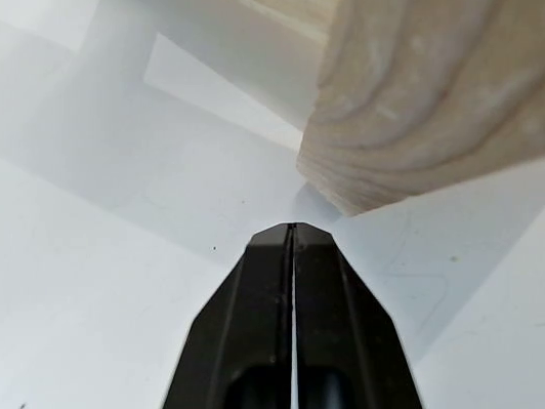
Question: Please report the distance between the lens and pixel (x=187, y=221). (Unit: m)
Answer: Somewhere near 0.109 metres.

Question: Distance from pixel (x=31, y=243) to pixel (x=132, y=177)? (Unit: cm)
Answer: About 4.1 centimetres apart.

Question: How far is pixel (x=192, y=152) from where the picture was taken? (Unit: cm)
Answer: Estimated at 11.5 centimetres.

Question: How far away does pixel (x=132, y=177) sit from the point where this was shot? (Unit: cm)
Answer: I'd estimate 11.5 centimetres.

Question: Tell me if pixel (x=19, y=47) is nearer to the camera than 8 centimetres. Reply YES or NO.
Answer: NO

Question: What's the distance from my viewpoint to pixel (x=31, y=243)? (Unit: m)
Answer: Estimated at 0.112 metres.

